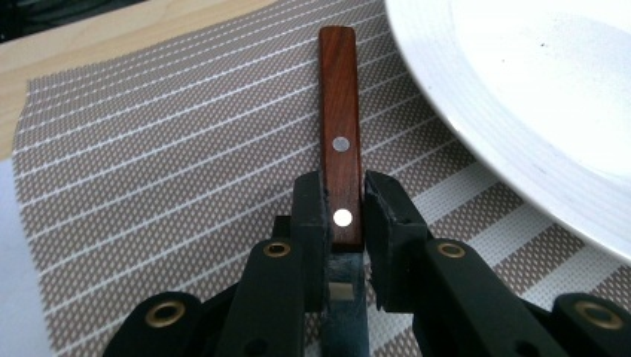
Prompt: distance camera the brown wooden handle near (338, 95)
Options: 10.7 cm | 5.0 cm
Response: 10.7 cm

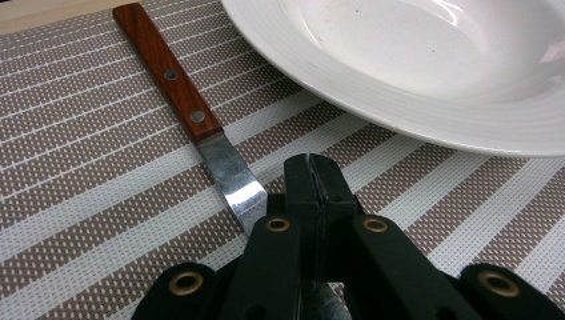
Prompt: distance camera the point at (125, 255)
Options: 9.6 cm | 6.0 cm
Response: 9.6 cm

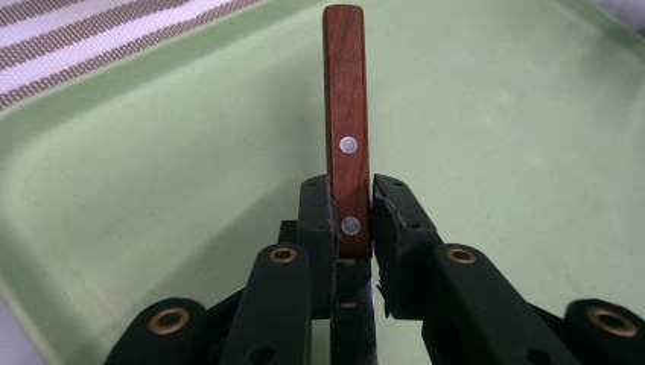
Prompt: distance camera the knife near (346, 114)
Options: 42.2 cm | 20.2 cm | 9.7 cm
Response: 9.7 cm

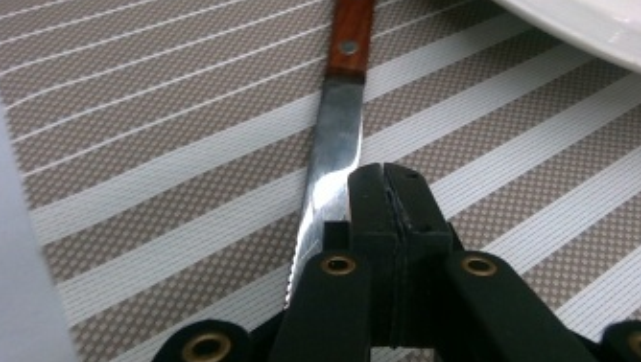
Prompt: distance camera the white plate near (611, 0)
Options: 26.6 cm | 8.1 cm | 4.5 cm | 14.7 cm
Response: 14.7 cm

